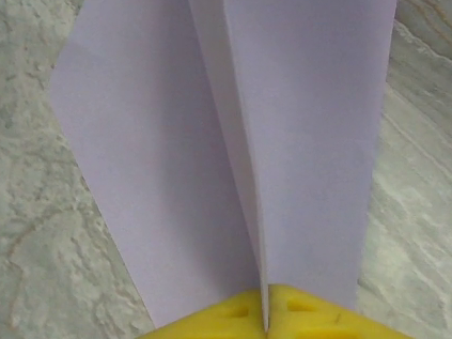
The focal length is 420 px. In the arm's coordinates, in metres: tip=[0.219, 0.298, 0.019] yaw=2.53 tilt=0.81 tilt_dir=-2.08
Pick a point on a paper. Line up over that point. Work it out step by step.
Paper: pixel (217, 81)
Spot straight below the gripper: (270, 309)
Offset right in the picture ≈ -0.013 m
Offset up in the picture ≈ 0.060 m
Picture right, in the arm's axes = (cos(yaw), sin(yaw)) = (cos(2.53), sin(2.53)) = (-0.819, 0.574)
Picture up, in the arm's axes = (-sin(yaw), cos(yaw)) = (-0.574, -0.819)
Move = offset right × picture right + offset up × picture up = -0.013 × (-0.819, 0.574) + 0.060 × (-0.574, -0.819) = (-0.024, -0.057) m
New position = tip + move = (0.219, 0.298) + (-0.024, -0.057) = (0.195, 0.241) m
Length of the move = √((-0.024)² + (-0.057)²) = 0.062 m
Lined up to begin with (within 0.02 m)? 0.062 ≥ 0.02, so no
